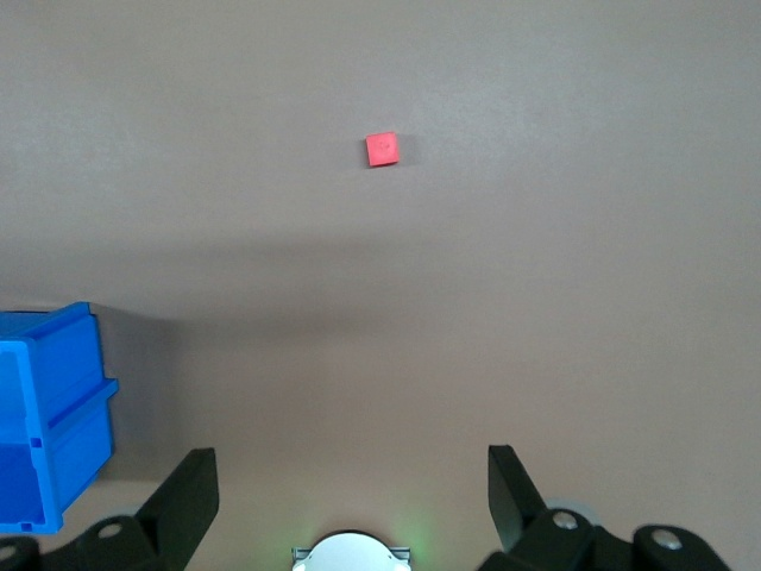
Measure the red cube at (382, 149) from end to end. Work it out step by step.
Actual size ≈ 3.7 cm
Opposite edges: (380, 133), (385, 165)
Size in pixels = √((385 − 380)² + (165 − 133)²) = 32 px
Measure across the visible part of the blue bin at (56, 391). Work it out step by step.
Actual size ≈ 26.4 cm
Opposite edges: (58, 311), (58, 529)
Size in pixels = 529 − 311 = 218 px
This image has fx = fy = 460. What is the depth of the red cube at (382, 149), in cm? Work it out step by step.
Depth = focal length × actual size ÷ size in pixels = 460 × 3.7 ÷ 32 = 53.2 cm
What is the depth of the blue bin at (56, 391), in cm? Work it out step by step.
Depth = focal length × actual size ÷ size in pixels = 460 × 26.4 ÷ 218 = 55.7 cm
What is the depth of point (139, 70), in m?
0.557
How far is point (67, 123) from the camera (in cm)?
57.4
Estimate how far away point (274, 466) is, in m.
0.689
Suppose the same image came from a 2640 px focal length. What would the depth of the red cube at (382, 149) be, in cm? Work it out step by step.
Depth = focal length × actual size ÷ size in pixels = 2640 × 3.7 ÷ 32 = 305.2 cm
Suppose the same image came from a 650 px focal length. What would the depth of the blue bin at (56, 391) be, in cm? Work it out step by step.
Depth = focal length × actual size ÷ size in pixels = 650 × 26.4 ÷ 218 = 78.7 cm
